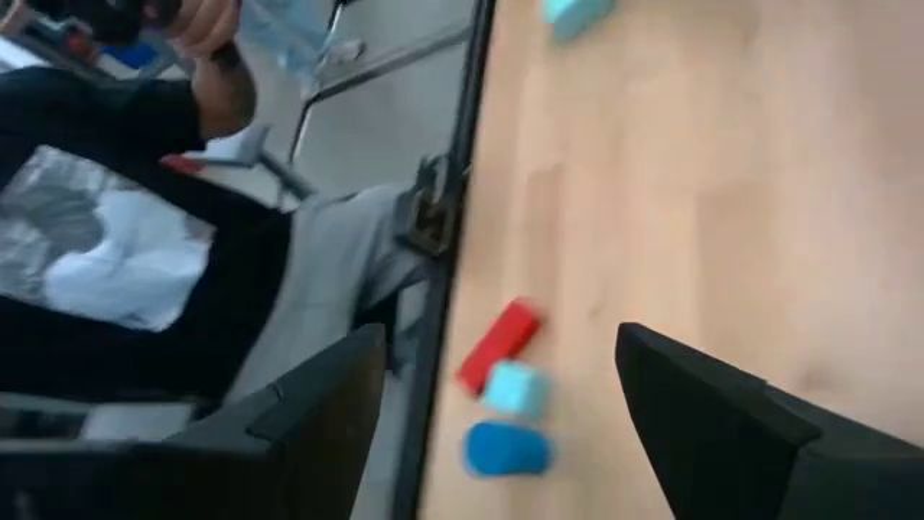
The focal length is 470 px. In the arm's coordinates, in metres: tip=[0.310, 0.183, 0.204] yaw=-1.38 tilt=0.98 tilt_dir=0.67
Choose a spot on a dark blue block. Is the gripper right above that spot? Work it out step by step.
Dark blue block: pixel (504, 448)
Spot straight below the gripper: (692, 426)
Error right in the picture ≈ -0.087 m
Error up in the picture ≈ -0.012 m
Picture right, in the arm's axes = (cos(yaw), sin(yaw)) = (cos(-1.38), sin(-1.38)) = (0.190, -0.982)
Picture up, in the arm's axes = (-sin(yaw), cos(yaw)) = (0.982, 0.190)
Move = error right × picture right + error up × picture up = -0.087 × (0.190, -0.982) + (-0.012) × (0.982, 0.190) = (-0.028, 0.083) m
Target = tip + move = (0.310, 0.183) + (-0.028, 0.083) = (0.282, 0.266) m
Distance to move = √((-0.028)² + 0.083²) = 0.088 m
Lined up (within 0.02 m)? 0.088 ≥ 0.02, so no
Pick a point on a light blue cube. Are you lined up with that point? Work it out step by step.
Light blue cube: pixel (514, 389)
Spot straight below the gripper: (692, 426)
Error right in the picture ≈ -0.095 m
Error up in the picture ≈ 0.026 m
Picture right, in the arm's axes = (cos(yaw), sin(yaw)) = (cos(-1.38), sin(-1.38)) = (0.190, -0.982)
Picture up, in the arm's axes = (-sin(yaw), cos(yaw)) = (0.982, 0.190)
Move = error right × picture right + error up × picture up = -0.095 × (0.190, -0.982) + 0.026 × (0.982, 0.190) = (0.007, 0.098) m
Target = tip + move = (0.310, 0.183) + (0.007, 0.098) = (0.317, 0.281) m
Distance to move = √(0.007² + 0.098²) = 0.098 m
Lined up (within 0.02 m)? 0.098 ≥ 0.02, so no
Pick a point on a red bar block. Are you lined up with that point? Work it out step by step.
Red bar block: pixel (497, 347)
Spot straight below the gripper: (692, 426)
Error right in the picture ≈ -0.112 m
Error up in the picture ≈ 0.058 m
Picture right, in the arm's axes = (cos(yaw), sin(yaw)) = (cos(-1.38), sin(-1.38)) = (0.190, -0.982)
Picture up, in the arm's axes = (-sin(yaw), cos(yaw)) = (0.982, 0.190)
Move = error right × picture right + error up × picture up = -0.112 × (0.190, -0.982) + 0.058 × (0.982, 0.190) = (0.036, 0.121) m
Target = tip + move = (0.310, 0.183) + (0.036, 0.121) = (0.346, 0.304) m
Distance to move = √(0.036² + 0.121²) = 0.126 m
Lined up (within 0.02 m)? 0.126 ≥ 0.02, so no
